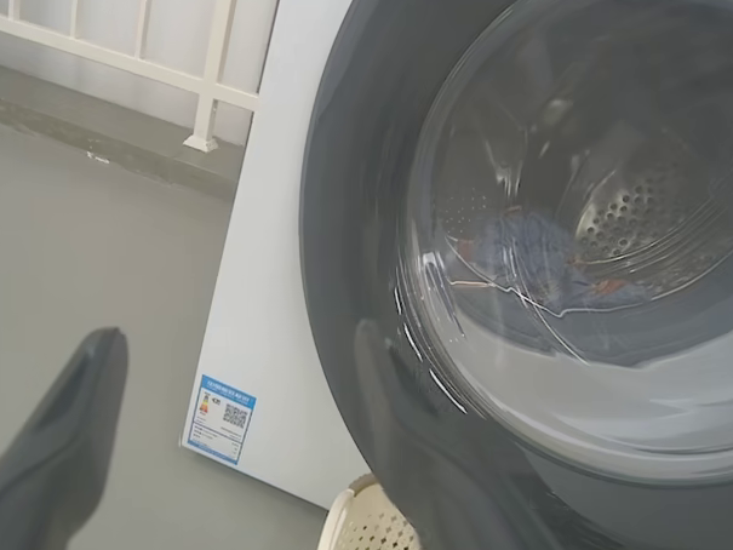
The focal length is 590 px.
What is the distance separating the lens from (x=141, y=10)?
1298 millimetres

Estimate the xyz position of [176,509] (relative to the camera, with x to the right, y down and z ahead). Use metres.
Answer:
(-0.211, 0.265, 0.638)

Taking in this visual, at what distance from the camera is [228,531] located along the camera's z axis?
641mm

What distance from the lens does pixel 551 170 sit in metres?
0.54

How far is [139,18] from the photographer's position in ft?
4.29

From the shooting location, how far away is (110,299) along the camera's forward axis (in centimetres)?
94.6

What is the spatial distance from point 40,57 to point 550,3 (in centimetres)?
148.3

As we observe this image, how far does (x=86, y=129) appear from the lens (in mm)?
1402

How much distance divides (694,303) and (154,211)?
1065mm

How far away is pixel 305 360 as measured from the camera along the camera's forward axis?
24.00 inches

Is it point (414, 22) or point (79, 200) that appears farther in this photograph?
point (79, 200)

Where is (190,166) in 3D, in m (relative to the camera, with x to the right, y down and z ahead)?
(-0.421, -0.260, 1.386)

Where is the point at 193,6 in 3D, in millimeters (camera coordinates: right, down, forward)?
(-393, -615, 1310)

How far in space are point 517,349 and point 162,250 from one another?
0.79 metres

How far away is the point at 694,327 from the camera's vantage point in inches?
21.97

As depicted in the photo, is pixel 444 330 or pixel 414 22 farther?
pixel 444 330

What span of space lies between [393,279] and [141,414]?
1.372 feet

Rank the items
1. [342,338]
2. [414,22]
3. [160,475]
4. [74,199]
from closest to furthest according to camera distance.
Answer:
1. [414,22]
2. [342,338]
3. [160,475]
4. [74,199]

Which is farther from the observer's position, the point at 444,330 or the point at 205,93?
the point at 205,93

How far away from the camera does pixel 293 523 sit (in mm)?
679

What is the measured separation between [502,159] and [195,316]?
63.0 centimetres

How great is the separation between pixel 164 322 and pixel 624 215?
2.251ft

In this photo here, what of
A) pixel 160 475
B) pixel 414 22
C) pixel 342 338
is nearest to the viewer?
pixel 414 22
